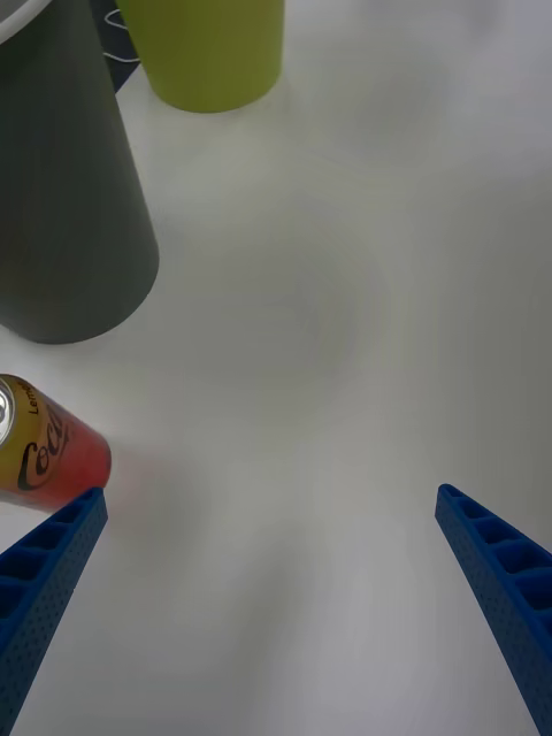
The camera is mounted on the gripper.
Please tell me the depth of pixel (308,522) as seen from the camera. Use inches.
12.5 in

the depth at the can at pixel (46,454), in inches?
9.7 in

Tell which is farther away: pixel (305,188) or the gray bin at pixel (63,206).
pixel (305,188)

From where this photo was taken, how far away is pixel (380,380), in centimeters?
36.0 cm

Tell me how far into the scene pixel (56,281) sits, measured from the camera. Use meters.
0.310 m

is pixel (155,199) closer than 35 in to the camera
yes

